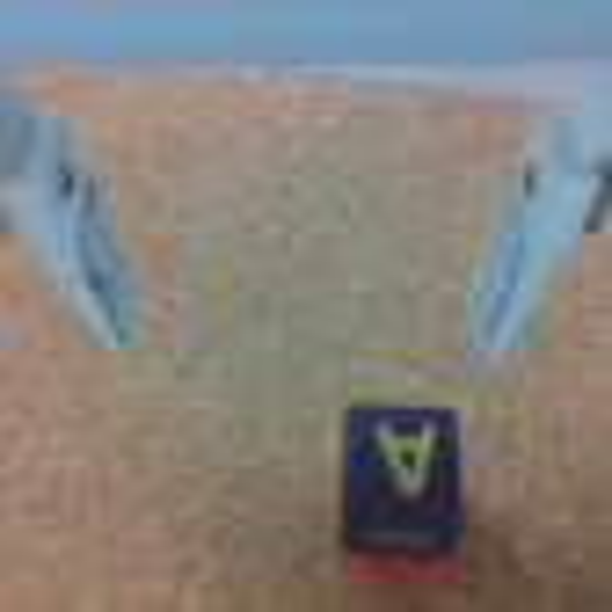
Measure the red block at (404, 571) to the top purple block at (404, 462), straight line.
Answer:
2.4in
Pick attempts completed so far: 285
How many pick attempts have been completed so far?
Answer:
285 pick attempts have been completed so far.
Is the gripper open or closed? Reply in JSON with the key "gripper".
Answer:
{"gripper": "open"}
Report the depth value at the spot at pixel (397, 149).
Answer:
15.9in
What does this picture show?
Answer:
A dark purple block with a yellow letter A and a pinkish-red part at its lower edge sits on a speckled brown surface, with two grey gripper fingers in view.
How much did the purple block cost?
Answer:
Can't tell from the photo.
